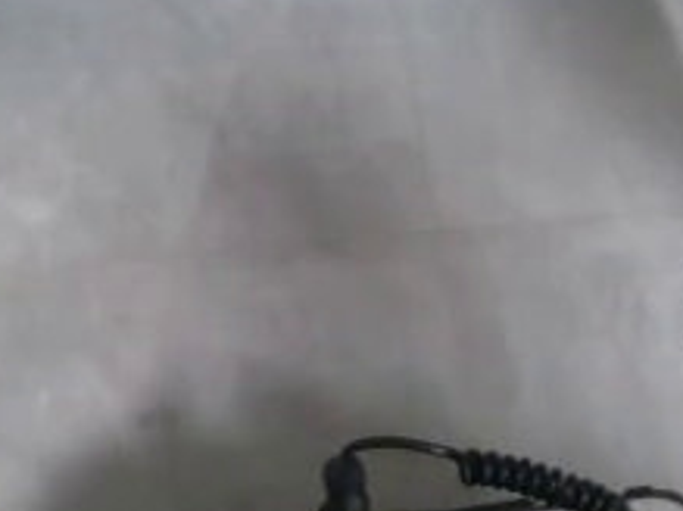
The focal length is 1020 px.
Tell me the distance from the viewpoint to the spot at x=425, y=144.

Approximately 0.900 metres.

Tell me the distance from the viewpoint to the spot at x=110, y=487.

Approximately 0.755 metres.

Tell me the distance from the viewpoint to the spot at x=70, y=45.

Approximately 0.839 metres.

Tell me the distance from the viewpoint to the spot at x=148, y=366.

Approximately 0.788 metres.

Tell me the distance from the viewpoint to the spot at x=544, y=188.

Approximately 0.918 metres.

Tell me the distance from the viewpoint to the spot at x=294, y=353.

Approximately 0.820 metres.

